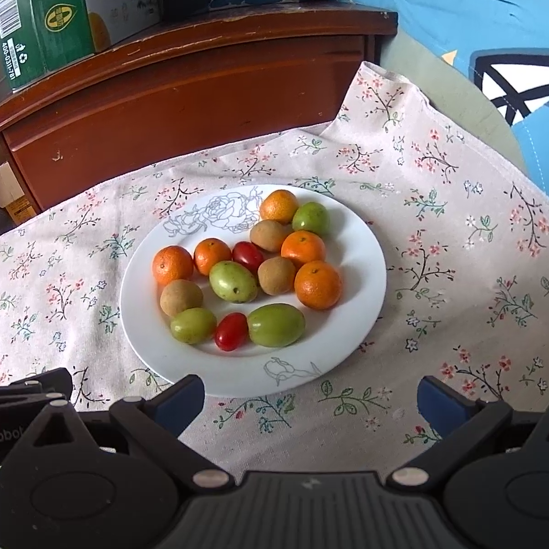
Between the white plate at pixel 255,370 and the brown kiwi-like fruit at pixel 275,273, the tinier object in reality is the brown kiwi-like fruit.
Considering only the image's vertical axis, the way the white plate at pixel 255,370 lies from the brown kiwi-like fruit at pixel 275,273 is down.
